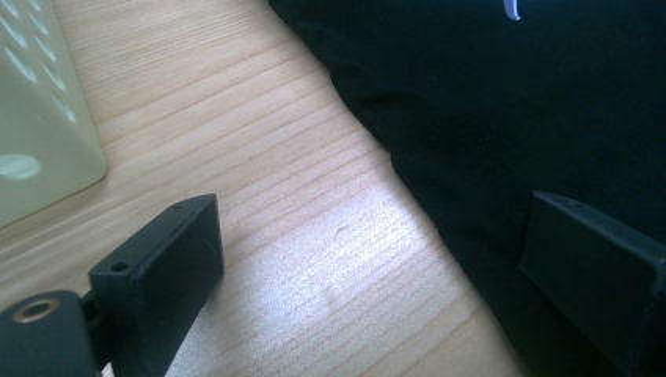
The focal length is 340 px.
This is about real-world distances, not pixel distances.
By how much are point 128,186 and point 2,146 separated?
0.034 meters

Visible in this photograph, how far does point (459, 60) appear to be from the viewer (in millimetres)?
127

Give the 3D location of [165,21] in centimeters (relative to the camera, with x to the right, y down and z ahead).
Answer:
(-7.6, -7.6, 15.3)

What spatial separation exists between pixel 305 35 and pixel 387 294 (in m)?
0.109

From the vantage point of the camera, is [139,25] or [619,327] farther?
[139,25]

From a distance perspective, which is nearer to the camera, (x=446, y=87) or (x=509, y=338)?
(x=509, y=338)

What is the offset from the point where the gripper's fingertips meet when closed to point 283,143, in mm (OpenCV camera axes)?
(-27, -23, 8)

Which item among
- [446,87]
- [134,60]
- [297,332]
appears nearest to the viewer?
[297,332]

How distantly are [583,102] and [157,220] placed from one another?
13.3 centimetres

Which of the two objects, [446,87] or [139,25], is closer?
[446,87]

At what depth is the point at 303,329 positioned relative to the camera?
3.66 inches

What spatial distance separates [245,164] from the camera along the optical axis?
4.62 inches

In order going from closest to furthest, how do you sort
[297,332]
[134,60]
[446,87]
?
[297,332], [446,87], [134,60]

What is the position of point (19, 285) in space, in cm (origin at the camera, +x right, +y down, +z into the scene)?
(-9.1, 2.8, 9.9)

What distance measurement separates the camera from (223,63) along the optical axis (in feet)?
0.459

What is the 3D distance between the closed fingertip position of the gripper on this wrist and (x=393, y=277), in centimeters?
2.5

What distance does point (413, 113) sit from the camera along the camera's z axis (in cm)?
11.0

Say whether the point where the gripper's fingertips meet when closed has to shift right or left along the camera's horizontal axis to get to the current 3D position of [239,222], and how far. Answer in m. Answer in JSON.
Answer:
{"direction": "left", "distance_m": 0.039}

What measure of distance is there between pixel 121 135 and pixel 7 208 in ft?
0.129

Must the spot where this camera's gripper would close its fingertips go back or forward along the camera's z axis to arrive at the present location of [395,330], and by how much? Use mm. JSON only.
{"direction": "back", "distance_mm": 21}

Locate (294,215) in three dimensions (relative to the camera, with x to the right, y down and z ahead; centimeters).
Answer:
(-1.2, 0.9, 10.8)

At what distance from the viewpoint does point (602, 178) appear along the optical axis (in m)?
0.098

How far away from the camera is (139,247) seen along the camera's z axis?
6.4 cm

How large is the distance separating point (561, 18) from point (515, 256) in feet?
0.383

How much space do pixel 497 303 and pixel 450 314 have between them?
0.046 feet

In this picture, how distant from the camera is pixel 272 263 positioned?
101 mm

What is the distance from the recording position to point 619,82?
119mm
